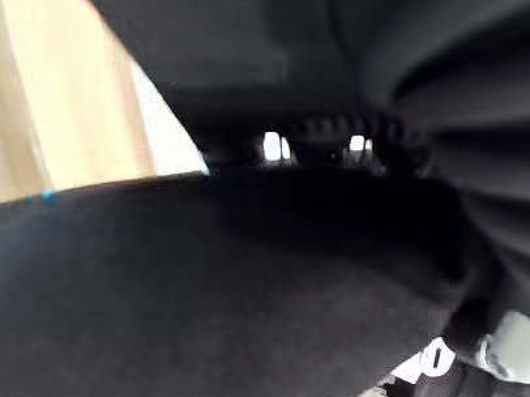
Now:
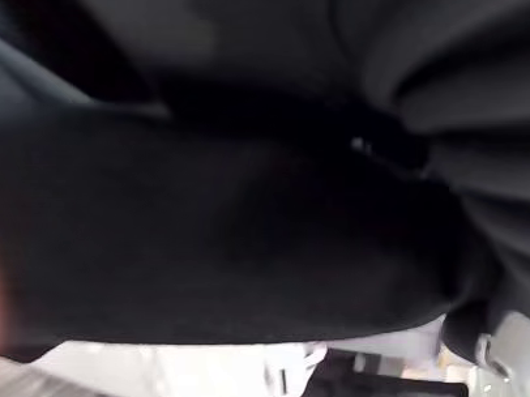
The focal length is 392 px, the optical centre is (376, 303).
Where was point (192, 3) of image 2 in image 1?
on the gripper
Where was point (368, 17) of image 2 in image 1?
on the gripper
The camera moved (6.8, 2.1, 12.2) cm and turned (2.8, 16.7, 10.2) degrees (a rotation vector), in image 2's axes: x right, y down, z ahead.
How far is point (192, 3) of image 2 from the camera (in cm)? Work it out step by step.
Match in image 1: it moves with the camera, so can't triangulate
Depth ≈ 5.3 cm
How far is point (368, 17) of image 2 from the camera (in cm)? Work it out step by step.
Match in image 1: it moves with the camera, so can't triangulate
Depth ≈ 4.6 cm
